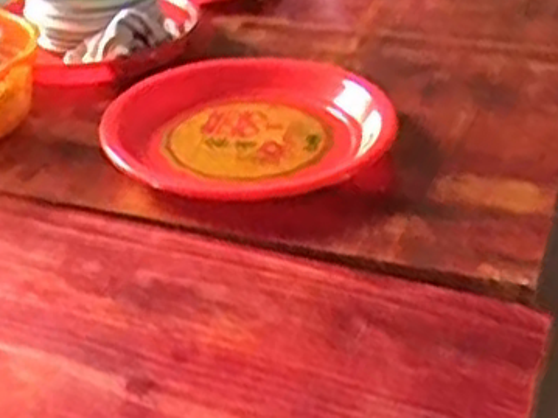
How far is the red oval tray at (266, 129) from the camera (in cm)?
89.9
